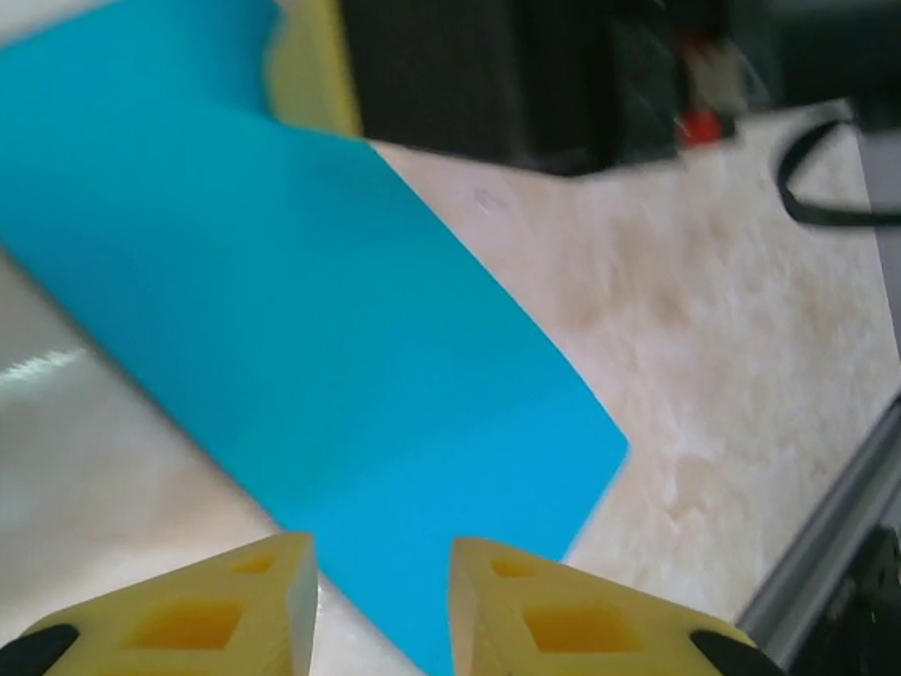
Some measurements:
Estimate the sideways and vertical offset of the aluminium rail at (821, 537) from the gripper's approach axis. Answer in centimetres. 26 to the right, then 19 down
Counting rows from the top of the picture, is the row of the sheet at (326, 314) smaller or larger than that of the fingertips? Smaller.
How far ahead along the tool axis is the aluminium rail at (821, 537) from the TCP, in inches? 8
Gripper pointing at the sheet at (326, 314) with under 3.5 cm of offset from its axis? Yes.
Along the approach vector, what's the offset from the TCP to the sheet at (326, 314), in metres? 0.08
